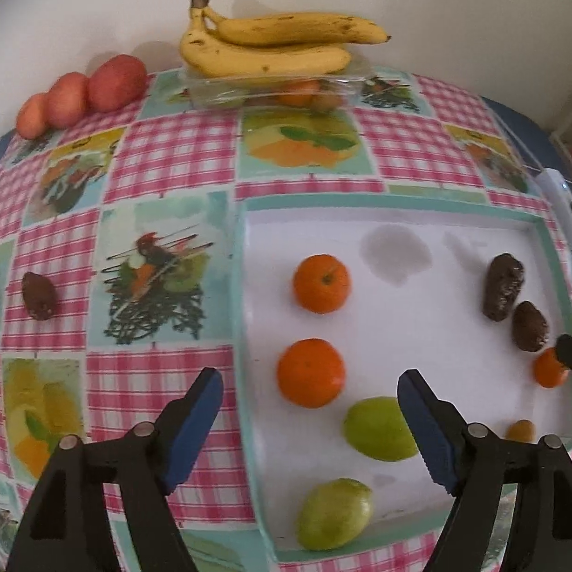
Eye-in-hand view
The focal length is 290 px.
The breadth of the small orange at pixel column 311, row 373 is about 3.7 centimeters.
Between the small orange at pixel column 311, row 373 and the dark wrinkled fruit at pixel column 506, row 276, the distance is 16.5 centimeters.
